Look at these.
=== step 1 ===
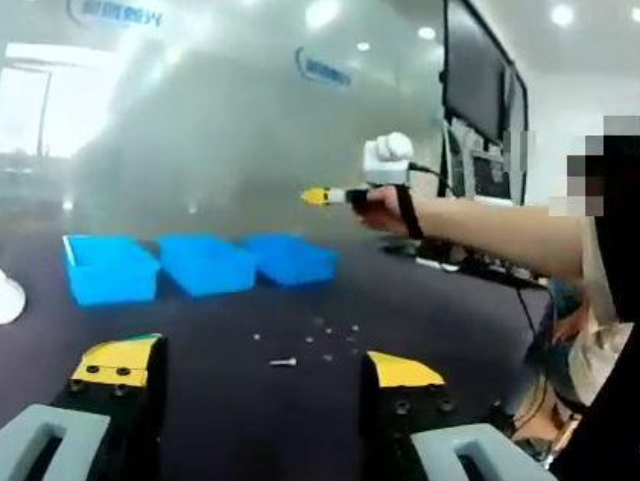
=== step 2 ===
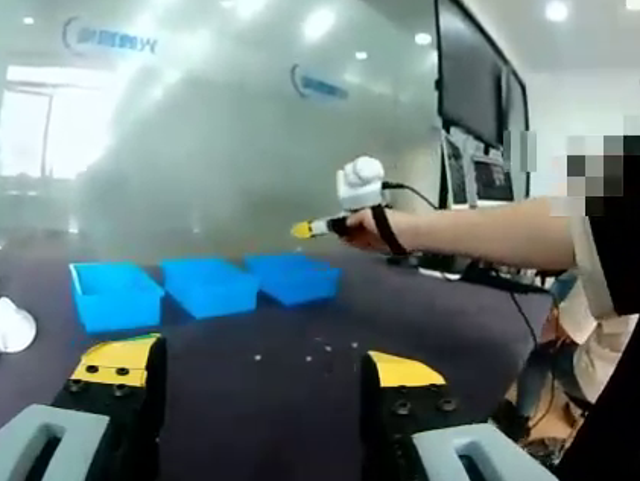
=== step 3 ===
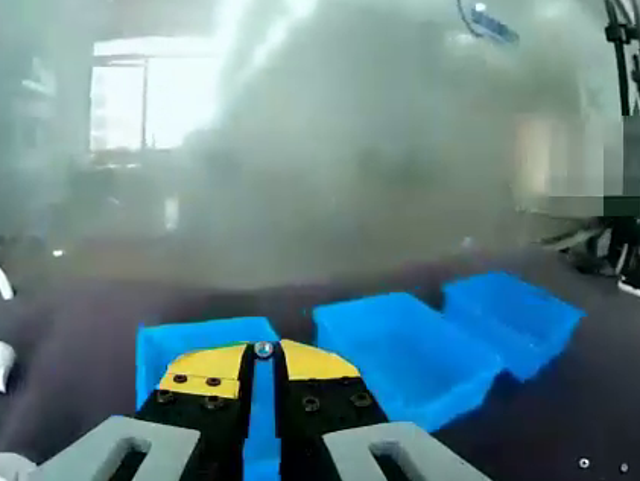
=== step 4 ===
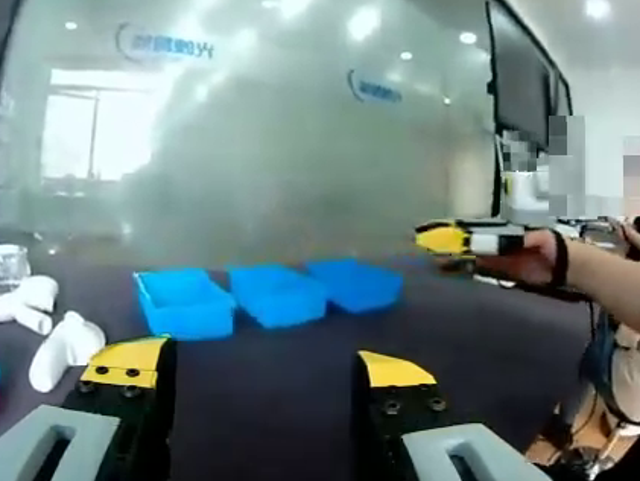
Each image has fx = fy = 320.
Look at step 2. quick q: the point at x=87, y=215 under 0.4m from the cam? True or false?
false
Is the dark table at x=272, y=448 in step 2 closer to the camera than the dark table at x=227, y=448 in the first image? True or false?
false
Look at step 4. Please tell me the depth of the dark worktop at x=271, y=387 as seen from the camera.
0.321m
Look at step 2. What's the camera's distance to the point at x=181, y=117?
0.675m
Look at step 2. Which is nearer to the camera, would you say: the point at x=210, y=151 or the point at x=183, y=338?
the point at x=183, y=338
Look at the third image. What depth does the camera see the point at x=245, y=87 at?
0.404m
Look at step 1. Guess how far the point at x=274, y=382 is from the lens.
0.277m
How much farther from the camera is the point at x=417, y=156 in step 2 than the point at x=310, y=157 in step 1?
0.401m
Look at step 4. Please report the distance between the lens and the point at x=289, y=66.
0.757m
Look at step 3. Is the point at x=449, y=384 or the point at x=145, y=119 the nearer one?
the point at x=449, y=384
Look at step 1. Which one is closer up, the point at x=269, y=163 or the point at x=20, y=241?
the point at x=20, y=241
